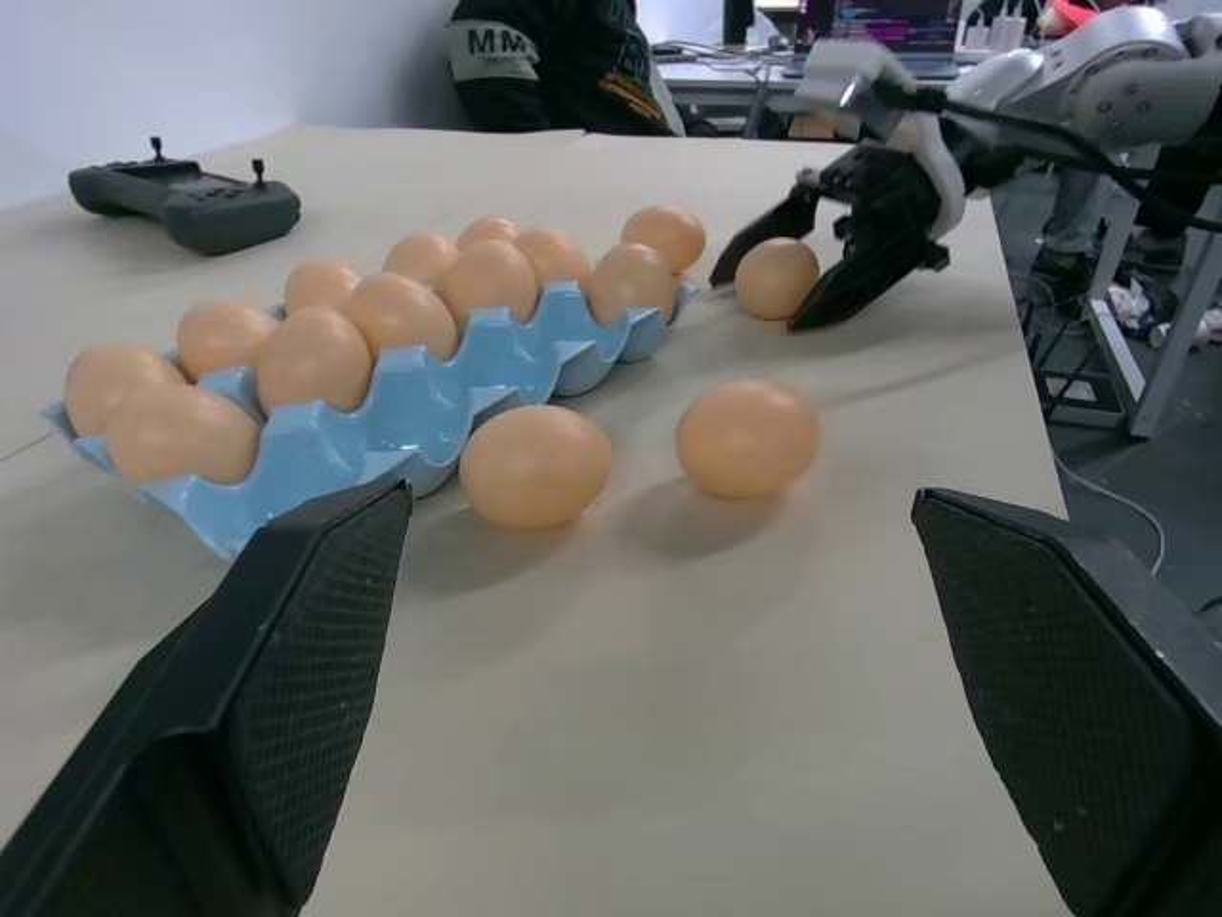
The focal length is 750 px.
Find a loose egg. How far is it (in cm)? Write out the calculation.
Location: (774, 281)
Endpoints: (749, 315), (798, 242)
Size in pixels = √((798 - 749)² + (315 - 242)²) = 88 px
Actual size ≈ 4.3 cm
Depth = focal length · actual size / size in pixels = 750 · 4.3 / 88 = 36.6 cm
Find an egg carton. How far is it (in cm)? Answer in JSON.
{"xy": [411, 392], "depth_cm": 26.5}
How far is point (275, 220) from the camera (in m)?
0.522
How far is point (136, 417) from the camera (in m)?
0.225
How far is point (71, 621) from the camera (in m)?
0.216
